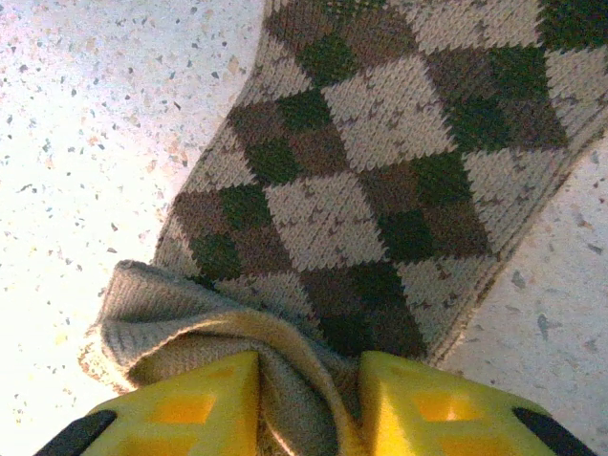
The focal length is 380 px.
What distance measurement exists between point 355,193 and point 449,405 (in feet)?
0.164

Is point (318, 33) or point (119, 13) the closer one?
point (318, 33)

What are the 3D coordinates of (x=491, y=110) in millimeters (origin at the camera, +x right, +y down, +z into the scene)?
(42, -27, 84)

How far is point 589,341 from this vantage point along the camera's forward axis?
85 mm

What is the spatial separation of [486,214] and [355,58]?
4.9 centimetres

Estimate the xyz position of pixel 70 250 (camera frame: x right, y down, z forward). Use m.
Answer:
(-0.079, 0.008, 0.126)

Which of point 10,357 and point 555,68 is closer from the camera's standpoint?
point 555,68

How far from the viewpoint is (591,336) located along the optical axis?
8.5 cm

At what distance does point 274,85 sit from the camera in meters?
0.099

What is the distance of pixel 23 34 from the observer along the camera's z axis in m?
0.131

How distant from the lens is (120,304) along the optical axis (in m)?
0.089

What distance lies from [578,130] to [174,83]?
0.355ft

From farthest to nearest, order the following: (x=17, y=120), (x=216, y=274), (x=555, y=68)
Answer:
1. (x=17, y=120)
2. (x=216, y=274)
3. (x=555, y=68)

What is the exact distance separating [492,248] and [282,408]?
0.061 metres

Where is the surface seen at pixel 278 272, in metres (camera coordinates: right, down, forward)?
(-0.007, 0.012, 0.097)

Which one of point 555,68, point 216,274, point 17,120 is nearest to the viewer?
point 555,68

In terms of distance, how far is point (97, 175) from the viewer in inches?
4.83

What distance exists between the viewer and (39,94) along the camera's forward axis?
0.424 ft

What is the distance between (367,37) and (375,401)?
0.084 m

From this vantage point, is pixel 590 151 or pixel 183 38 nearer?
pixel 590 151

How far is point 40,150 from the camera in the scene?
12.9cm

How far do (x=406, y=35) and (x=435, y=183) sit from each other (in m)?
0.037

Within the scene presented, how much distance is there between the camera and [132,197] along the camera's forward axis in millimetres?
119
